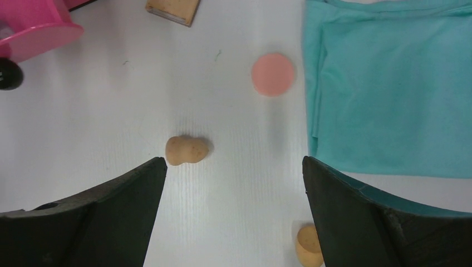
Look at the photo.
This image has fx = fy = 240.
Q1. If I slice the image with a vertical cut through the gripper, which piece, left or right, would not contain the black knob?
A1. right

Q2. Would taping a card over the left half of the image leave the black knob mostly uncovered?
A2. no

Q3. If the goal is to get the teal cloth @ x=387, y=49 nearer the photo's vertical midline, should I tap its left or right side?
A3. right

